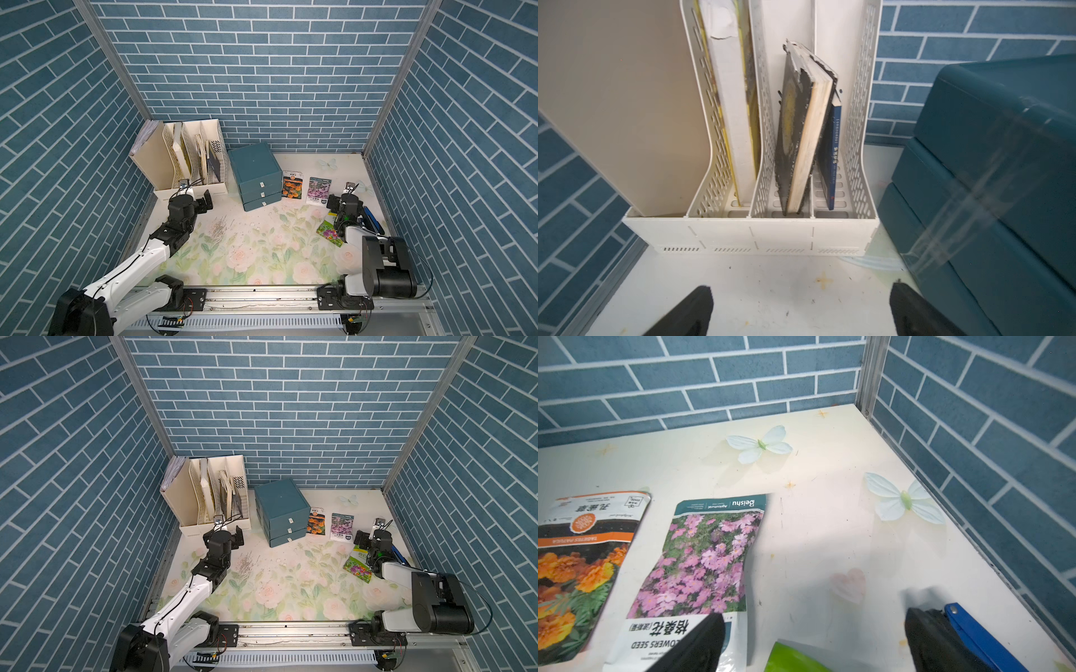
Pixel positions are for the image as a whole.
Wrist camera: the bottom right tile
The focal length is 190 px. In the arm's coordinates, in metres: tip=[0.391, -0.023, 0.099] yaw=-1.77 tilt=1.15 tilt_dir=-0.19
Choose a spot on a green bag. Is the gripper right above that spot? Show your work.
Green bag: at (794, 659)
Going straight down, the gripper lands at: (810, 642)
Gap right in the picture ≈ -0.013 m
Gap up in the picture ≈ -0.012 m
Picture right, in the arm's axes = (cos(yaw), sin(yaw)) = (cos(-1.77), sin(-1.77)) = (-0.198, -0.980)
Picture up, in the arm's axes = (-sin(yaw), cos(yaw)) = (0.980, -0.198)
Move = gap right × picture right + gap up × picture up = -0.013 × (-0.198, -0.980) + (-0.012) × (0.980, -0.198) = (-0.009, 0.015) m
Goal = tip + move = (0.391, -0.023) + (-0.009, 0.015) = (0.382, -0.008) m
Length of the move = √((-0.009)² + 0.015²) = 0.017 m
Lined up (within 0.02 m)? 0.017 < 0.02, so yes
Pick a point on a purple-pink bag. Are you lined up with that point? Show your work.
Purple-pink bag: at (701, 562)
Going straight down, the gripper lands at: (810, 642)
Gap right in the picture ≈ -0.112 m
Gap up in the picture ≈ 0.061 m
Picture right, in the arm's axes = (cos(yaw), sin(yaw)) = (cos(-1.77), sin(-1.77)) = (-0.198, -0.980)
Picture up, in the arm's axes = (-sin(yaw), cos(yaw)) = (0.980, -0.198)
Move = gap right × picture right + gap up × picture up = -0.112 × (-0.198, -0.980) + 0.061 × (0.980, -0.198) = (0.082, 0.098) m
Goal = tip + move = (0.391, -0.023) + (0.082, 0.098) = (0.473, 0.075) m
Length of the move = √(0.082² + 0.098²) = 0.128 m
Lined up (within 0.02 m)? 0.128 ≥ 0.02, so no
